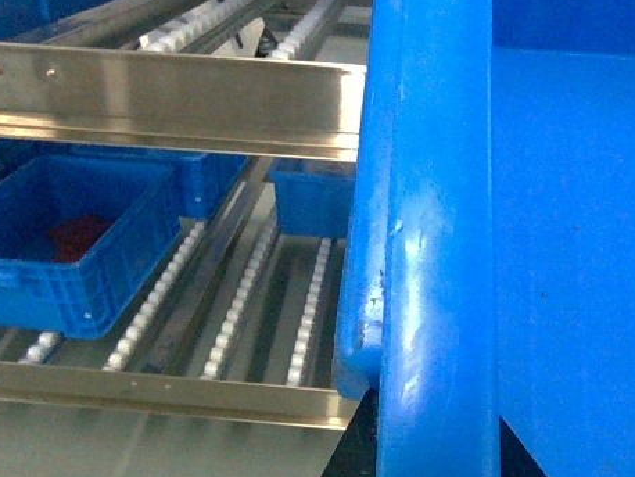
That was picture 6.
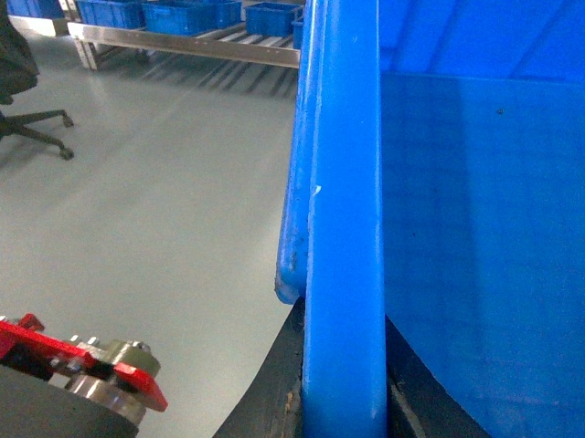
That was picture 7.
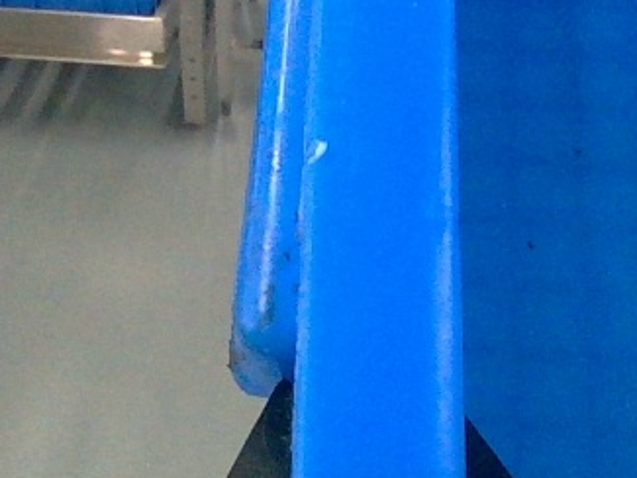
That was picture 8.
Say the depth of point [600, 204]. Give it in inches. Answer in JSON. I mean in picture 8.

{"estimate_in": 10}

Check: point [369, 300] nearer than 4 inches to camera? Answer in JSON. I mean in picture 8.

{"estimate": true}

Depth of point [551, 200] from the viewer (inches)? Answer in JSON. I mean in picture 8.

{"estimate_in": 10}

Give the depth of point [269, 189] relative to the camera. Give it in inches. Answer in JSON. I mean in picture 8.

{"estimate_in": 3}

